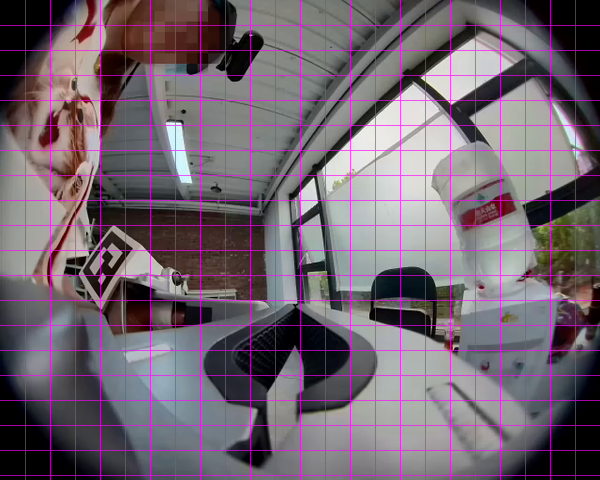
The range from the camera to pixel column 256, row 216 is 339 centimeters.
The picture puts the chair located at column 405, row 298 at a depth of 69 centimeters.
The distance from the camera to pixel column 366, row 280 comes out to 128 centimeters.
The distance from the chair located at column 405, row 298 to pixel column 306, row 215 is 177 centimeters.
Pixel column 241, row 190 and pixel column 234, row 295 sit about 210 centimeters from each other.
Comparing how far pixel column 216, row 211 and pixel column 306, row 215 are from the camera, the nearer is pixel column 306, row 215.
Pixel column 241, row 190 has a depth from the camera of 286 centimeters.
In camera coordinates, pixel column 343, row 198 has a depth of 159 centimeters.
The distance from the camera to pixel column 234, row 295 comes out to 233 centimeters.
